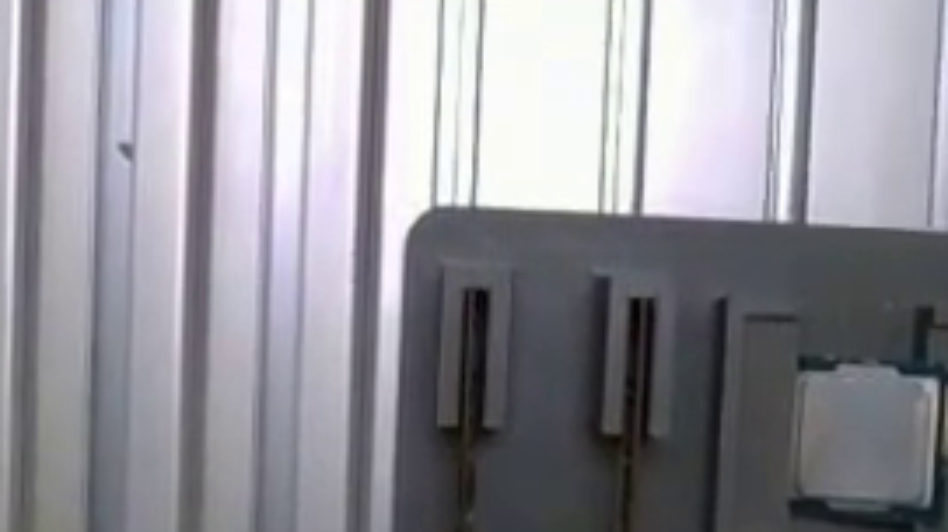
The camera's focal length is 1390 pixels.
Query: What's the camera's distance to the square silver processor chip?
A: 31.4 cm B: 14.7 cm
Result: A
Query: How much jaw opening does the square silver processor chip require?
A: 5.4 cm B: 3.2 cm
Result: B
